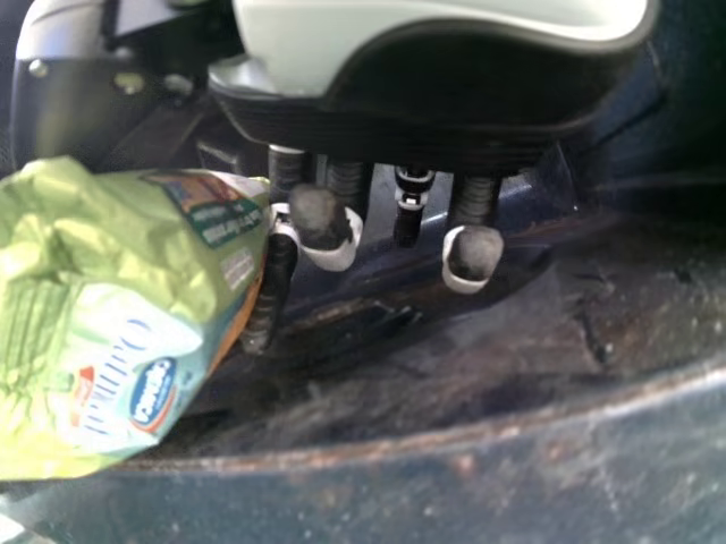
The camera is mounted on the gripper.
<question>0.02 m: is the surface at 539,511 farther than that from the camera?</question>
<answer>Yes.</answer>
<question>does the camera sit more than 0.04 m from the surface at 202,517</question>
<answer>Yes.</answer>
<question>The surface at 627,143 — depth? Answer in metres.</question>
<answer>0.151 m.</answer>
